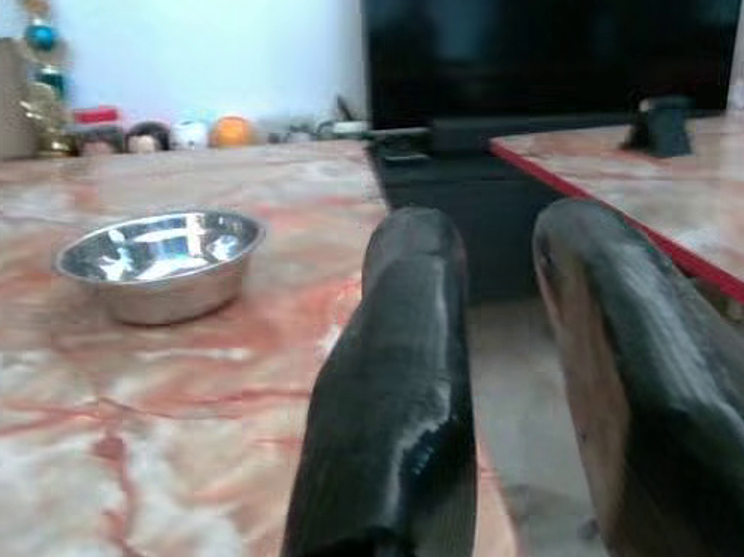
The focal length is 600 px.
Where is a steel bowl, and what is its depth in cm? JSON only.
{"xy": [159, 260], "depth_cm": 46.1}
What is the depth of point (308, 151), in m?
0.921
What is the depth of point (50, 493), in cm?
26.2
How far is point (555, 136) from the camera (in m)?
0.967
